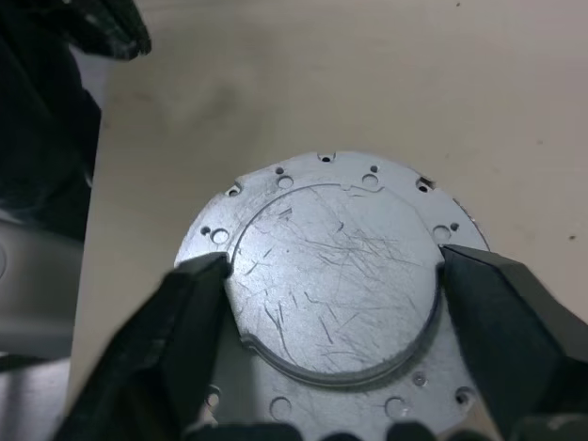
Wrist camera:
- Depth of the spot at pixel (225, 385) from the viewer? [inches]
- ~3.4 inches
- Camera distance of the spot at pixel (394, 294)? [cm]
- ~9.2 centimetres
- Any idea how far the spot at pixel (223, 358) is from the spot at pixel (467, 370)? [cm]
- ~5.8 centimetres
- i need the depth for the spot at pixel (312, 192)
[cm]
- ~10.7 centimetres
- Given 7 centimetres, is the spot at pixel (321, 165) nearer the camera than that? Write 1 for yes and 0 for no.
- 0
